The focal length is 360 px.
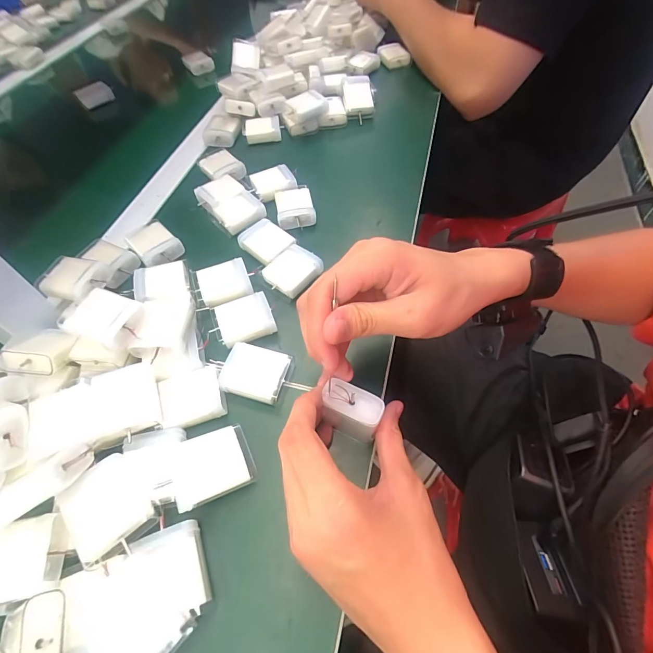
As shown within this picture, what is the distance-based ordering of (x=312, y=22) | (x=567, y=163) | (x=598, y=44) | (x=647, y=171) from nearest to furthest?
(x=598, y=44) < (x=312, y=22) < (x=567, y=163) < (x=647, y=171)

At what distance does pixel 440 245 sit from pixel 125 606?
156.6 centimetres

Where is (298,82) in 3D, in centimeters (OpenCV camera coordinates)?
(-4.0, -34.9, 51.2)

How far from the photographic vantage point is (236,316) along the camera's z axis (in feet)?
1.042

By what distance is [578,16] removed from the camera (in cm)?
46.8

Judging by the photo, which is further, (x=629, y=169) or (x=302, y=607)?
(x=629, y=169)

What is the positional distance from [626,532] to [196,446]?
1.071 ft

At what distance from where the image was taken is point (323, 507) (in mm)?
176

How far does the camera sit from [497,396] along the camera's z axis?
426mm

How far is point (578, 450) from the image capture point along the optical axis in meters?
0.356

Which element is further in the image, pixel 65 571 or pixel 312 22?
pixel 312 22

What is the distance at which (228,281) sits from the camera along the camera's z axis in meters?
0.343

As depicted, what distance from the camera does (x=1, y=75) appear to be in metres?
0.709

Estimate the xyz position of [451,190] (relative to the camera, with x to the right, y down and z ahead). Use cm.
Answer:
(25.9, -28.3, 74.6)

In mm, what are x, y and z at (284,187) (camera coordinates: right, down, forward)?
(-49, -162, 417)

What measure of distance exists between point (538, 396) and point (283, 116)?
1.617 feet

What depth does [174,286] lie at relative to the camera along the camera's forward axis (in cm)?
33.7

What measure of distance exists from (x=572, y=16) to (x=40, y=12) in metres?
1.160

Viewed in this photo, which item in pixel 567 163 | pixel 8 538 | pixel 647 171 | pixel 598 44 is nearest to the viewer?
pixel 8 538

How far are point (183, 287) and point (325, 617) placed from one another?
0.914 feet

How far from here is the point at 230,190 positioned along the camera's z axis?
1.370ft

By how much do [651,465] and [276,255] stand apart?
342 millimetres

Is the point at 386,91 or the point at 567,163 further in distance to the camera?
the point at 567,163
